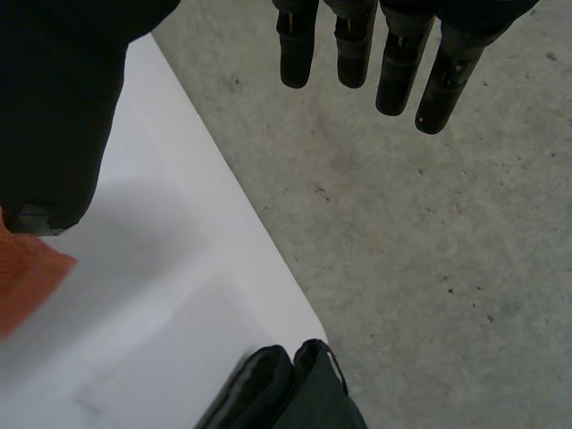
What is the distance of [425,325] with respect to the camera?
1.829 ft

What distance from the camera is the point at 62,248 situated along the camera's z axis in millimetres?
224

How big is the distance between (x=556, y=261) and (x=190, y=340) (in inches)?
19.95

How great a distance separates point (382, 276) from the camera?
551mm

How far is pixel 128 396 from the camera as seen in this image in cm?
21.7

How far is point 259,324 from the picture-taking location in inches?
15.85

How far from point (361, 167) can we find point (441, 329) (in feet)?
0.943

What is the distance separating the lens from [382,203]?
20.55 inches

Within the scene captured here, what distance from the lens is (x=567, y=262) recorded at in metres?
0.491

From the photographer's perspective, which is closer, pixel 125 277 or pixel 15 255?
pixel 15 255

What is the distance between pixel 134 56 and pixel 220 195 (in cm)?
20.3

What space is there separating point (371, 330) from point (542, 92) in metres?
0.416

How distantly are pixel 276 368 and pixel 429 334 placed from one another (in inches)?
14.82

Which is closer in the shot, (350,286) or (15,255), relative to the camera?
(15,255)

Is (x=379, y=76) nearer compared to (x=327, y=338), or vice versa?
(x=379, y=76)

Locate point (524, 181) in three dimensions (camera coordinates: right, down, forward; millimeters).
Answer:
(329, -41, 476)

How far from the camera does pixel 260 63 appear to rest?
0.505 meters

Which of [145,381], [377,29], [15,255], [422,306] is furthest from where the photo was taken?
[422,306]

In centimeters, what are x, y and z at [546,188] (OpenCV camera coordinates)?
(35.7, -3.2, 47.2)

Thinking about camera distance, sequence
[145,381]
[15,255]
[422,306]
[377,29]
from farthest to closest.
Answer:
[422,306] > [377,29] > [145,381] > [15,255]

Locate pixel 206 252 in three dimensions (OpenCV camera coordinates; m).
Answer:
(-0.081, 0.044, 0.376)

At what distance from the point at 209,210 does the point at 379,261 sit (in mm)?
278

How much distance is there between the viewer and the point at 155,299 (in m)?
0.276
